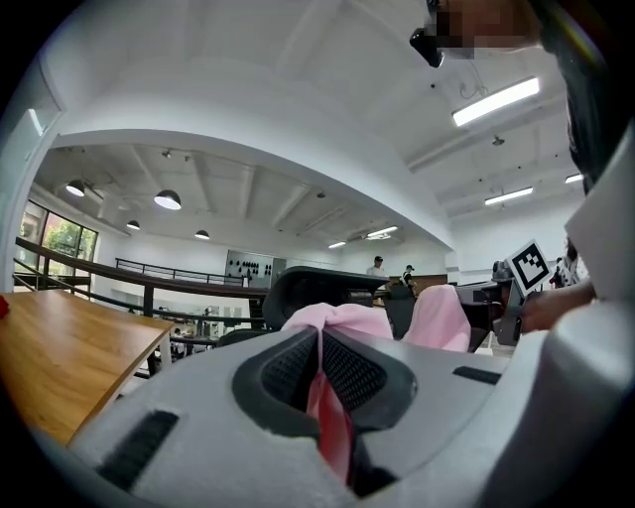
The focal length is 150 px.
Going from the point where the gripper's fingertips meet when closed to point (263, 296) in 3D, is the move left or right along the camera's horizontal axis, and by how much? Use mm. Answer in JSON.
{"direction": "left", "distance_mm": 451}

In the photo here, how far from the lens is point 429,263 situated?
484.3 cm

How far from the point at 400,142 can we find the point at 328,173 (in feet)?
7.369

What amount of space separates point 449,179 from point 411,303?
358.2cm

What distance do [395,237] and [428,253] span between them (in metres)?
1.411

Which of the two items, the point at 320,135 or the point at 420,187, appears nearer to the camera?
the point at 320,135

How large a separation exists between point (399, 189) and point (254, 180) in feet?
12.892

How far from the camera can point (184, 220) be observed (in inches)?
193.40

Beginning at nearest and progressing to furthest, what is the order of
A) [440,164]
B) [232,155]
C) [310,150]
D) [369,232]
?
[232,155]
[310,150]
[440,164]
[369,232]

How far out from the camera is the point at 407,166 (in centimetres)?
283.2

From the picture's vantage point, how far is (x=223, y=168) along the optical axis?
11.358 feet

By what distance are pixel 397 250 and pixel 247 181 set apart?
6.169 metres

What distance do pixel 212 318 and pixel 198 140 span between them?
1583 mm

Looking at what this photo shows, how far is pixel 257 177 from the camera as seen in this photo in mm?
3930

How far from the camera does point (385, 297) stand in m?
1.781

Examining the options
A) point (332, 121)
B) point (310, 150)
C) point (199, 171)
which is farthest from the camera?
point (199, 171)

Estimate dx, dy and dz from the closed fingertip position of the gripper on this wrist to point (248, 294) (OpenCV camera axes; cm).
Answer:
(-54.9, 26.6, 97.3)

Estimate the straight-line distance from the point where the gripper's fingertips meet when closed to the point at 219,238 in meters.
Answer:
6.939

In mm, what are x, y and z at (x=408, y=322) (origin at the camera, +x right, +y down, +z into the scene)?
(1094, 849, 1563)

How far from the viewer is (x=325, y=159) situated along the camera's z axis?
161.2cm

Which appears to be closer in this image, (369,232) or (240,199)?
(240,199)

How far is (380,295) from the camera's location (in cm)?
177.9

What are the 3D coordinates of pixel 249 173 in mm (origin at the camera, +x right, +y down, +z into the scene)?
(-1912, -2240, 3679)

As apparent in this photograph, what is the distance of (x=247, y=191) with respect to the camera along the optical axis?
453.8 centimetres

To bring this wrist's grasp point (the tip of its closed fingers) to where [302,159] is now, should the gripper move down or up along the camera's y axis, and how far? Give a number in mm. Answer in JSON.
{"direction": "up", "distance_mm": 1052}

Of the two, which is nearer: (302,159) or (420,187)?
(302,159)

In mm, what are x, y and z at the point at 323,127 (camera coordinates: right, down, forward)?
(81, -1755, 1726)
